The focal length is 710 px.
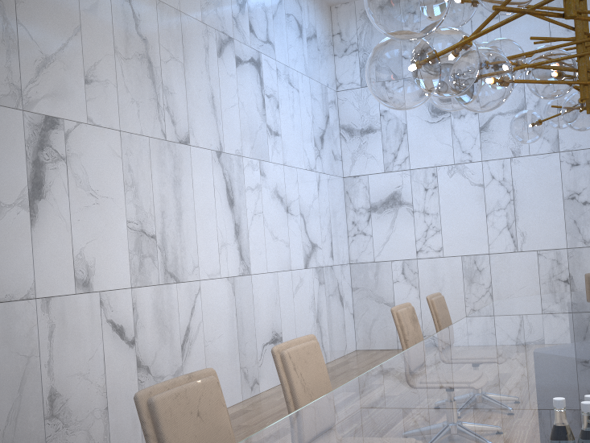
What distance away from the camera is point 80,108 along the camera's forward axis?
5.39 metres

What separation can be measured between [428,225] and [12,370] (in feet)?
21.0

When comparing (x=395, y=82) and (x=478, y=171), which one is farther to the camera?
(x=478, y=171)

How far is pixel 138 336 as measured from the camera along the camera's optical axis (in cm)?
574

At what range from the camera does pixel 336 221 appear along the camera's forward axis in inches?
390

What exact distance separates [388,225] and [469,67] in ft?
23.9

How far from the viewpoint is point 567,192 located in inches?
356

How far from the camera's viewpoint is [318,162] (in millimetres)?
9510

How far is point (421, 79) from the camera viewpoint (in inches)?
102

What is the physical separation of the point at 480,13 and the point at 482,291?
3.73 m

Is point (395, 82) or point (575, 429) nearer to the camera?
point (575, 429)

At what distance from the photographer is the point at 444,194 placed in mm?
9700

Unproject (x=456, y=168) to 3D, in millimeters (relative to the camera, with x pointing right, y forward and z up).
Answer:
(2203, 9639, 718)

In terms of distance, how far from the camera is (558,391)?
2503 mm

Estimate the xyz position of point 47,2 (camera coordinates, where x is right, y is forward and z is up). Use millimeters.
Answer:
(-1737, 5184, 1539)

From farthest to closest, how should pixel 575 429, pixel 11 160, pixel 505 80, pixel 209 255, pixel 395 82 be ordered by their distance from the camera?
pixel 209 255
pixel 11 160
pixel 505 80
pixel 395 82
pixel 575 429

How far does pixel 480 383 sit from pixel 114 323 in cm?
344

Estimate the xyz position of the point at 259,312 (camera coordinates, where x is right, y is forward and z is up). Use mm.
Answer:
(-376, 7629, -968)

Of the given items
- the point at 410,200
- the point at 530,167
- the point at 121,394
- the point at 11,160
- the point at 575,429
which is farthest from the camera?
the point at 410,200

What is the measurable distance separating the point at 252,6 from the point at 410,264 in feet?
13.3

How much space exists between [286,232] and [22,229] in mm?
4034

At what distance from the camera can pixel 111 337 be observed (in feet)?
17.9

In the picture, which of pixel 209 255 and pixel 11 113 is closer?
pixel 11 113
